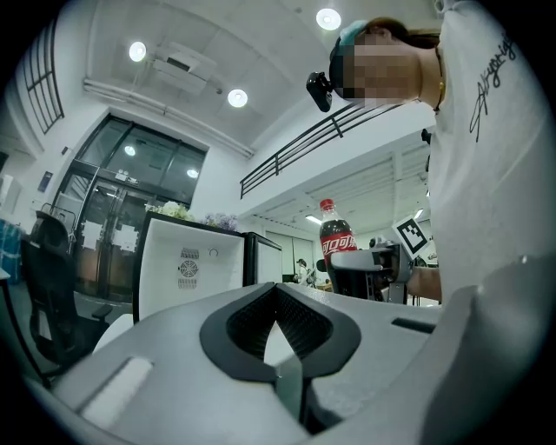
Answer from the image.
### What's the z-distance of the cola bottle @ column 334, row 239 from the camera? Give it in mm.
226

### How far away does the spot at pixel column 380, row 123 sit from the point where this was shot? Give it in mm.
1427

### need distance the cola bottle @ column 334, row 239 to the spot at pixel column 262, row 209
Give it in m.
3.007

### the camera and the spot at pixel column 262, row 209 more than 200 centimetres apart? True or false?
true

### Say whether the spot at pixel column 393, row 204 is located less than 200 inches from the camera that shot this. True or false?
true

